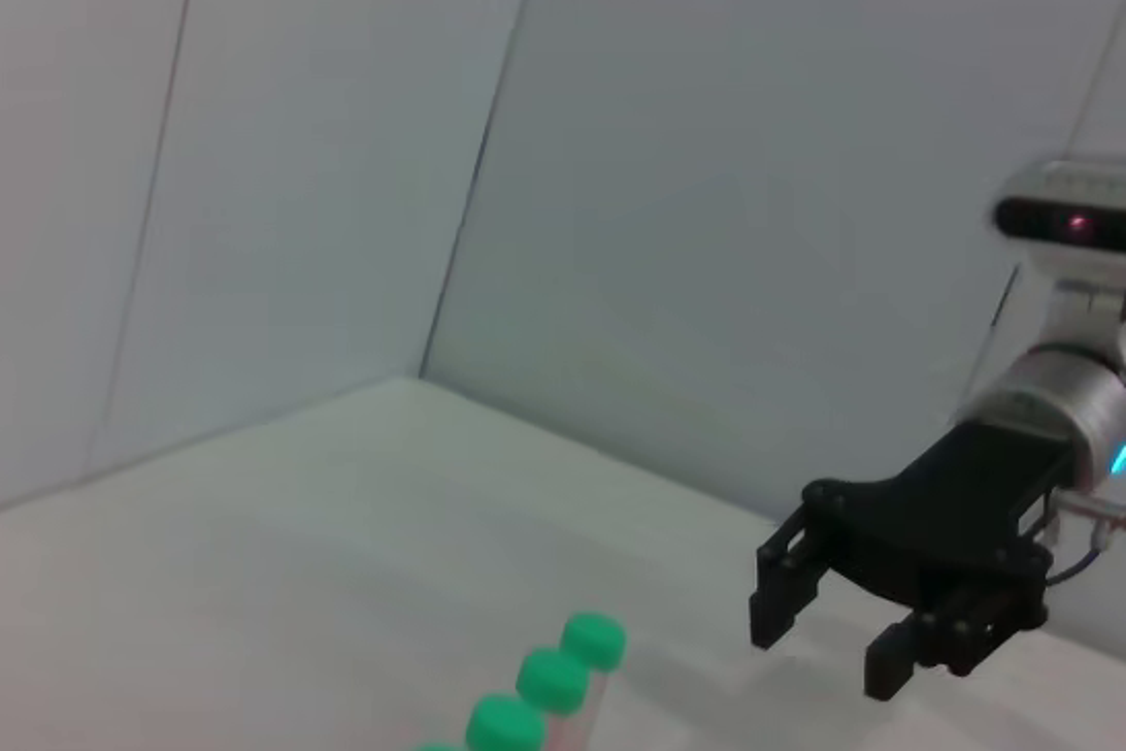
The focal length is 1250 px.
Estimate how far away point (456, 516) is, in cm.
75.5
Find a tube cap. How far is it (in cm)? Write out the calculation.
Position in the image: (508, 731)
Edges: (473, 715), (539, 749)
Apparent size = sqrt((539 - 473)^2 + (749 - 715)^2) = 74 px
Real size: about 2.0 cm
Depth = focal length * real size / apparent size = 1250 * 2.0 / 74 = 33.8 cm
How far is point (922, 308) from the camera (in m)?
0.85
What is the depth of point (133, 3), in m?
0.55
